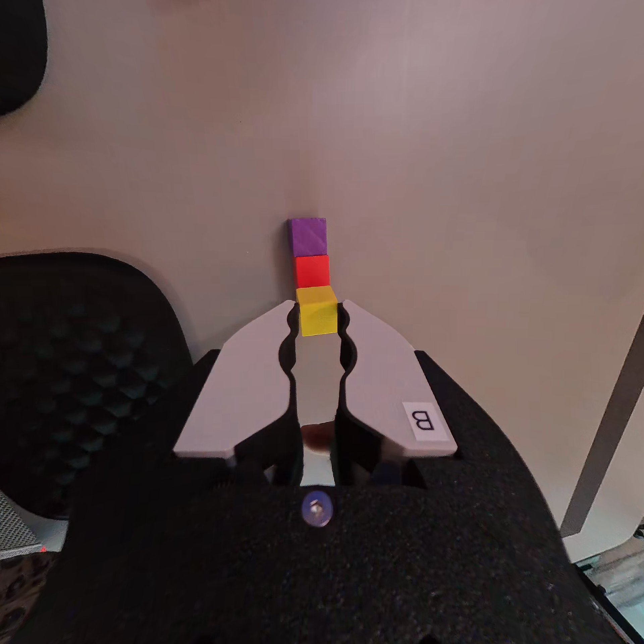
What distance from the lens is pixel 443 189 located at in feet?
0.589

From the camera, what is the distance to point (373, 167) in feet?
0.543

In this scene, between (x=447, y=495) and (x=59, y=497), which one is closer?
(x=447, y=495)

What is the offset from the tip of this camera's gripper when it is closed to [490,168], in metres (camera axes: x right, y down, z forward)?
(0.115, -0.094, 0.037)

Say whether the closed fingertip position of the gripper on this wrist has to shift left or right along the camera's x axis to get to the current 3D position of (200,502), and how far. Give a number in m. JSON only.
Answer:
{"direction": "left", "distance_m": 0.021}

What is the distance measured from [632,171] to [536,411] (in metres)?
0.226

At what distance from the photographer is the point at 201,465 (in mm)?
60

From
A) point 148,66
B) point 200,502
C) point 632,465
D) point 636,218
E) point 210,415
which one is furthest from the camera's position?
point 632,465

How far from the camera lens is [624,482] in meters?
0.391

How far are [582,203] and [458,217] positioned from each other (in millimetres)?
106

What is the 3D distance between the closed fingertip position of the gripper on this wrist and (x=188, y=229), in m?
0.089

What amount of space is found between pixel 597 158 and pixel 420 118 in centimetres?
14.4

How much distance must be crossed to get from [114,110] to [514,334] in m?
0.314

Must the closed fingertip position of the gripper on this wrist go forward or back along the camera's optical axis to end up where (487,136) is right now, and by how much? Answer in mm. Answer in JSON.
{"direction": "forward", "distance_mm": 28}

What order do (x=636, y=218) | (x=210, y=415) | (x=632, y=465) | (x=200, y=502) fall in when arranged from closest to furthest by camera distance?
(x=200, y=502)
(x=210, y=415)
(x=636, y=218)
(x=632, y=465)

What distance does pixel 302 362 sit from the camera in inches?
8.06

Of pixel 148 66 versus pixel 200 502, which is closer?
pixel 200 502

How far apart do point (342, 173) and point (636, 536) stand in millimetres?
3674

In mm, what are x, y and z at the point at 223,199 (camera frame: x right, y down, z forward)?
(-56, -70, 154)

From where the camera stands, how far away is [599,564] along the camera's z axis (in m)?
2.328

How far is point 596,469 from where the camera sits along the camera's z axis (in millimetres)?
359

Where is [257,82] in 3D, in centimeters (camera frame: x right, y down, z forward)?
(-3.3, -12.3, 13.9)

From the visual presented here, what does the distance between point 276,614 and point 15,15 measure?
0.701 feet

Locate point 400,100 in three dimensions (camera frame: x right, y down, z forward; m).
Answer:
(0.045, -0.127, 0.155)

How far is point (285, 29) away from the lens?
0.133m

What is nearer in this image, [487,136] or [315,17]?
[315,17]

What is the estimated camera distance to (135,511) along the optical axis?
5.2cm
